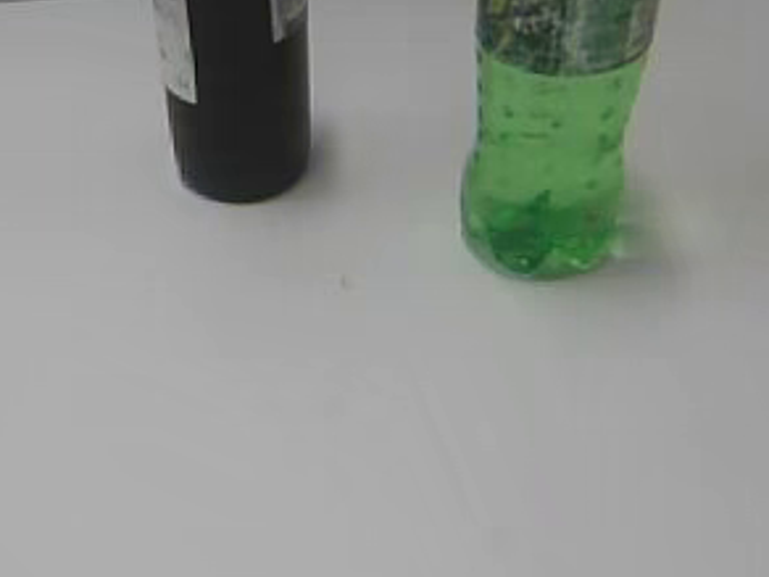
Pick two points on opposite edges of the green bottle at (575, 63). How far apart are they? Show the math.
Actual size ~ 5.1 cm
Endpoints: (481, 56), (641, 68)
Size in the image = sqrt((641 - 481)**2 + (68 - 56)**2) = 160 px
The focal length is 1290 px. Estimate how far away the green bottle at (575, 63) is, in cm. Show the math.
Depth = focal length * actual size / size in the image = 1290 * 5.1 / 160 = 41.1 cm
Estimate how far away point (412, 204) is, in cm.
51.2
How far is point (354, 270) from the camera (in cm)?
48.6
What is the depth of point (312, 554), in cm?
39.8
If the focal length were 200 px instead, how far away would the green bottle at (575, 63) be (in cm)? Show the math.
Depth = focal length * actual size / size in the image = 200 * 5.1 / 160 = 6.4 cm
